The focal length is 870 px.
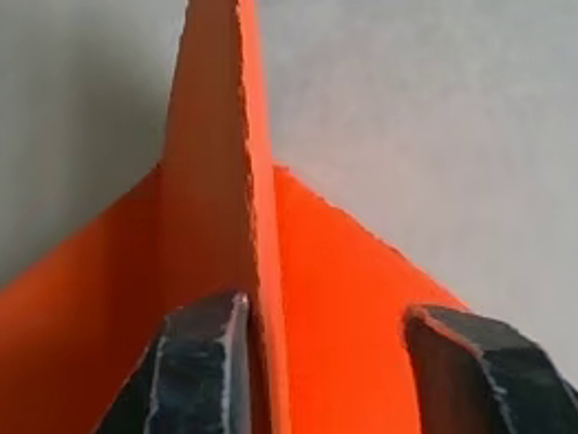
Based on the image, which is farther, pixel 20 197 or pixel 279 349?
pixel 20 197

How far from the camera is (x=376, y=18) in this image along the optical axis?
0.183m

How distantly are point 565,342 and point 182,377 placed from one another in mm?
91

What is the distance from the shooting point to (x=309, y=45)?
0.585ft

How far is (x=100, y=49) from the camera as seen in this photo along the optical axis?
0.172 metres

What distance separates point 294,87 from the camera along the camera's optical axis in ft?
0.566

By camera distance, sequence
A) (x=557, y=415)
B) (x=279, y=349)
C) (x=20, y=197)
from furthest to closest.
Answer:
(x=20, y=197)
(x=279, y=349)
(x=557, y=415)

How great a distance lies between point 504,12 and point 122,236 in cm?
9.4

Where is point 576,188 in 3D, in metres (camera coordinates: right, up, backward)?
(0.054, 0.005, -0.162)

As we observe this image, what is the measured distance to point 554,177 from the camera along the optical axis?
0.163 meters

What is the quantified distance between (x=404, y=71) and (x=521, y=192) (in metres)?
0.035

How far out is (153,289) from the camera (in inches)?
5.80

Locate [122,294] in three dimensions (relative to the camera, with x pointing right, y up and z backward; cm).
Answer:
(-2.8, -1.3, -14.6)

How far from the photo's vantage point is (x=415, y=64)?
17.7 cm

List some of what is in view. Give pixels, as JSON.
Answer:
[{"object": "ridge", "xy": [228, 73]}]

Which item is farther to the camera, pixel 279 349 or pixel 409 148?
pixel 409 148

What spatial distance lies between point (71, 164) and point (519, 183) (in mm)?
83

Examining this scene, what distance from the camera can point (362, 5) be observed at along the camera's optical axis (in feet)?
0.605
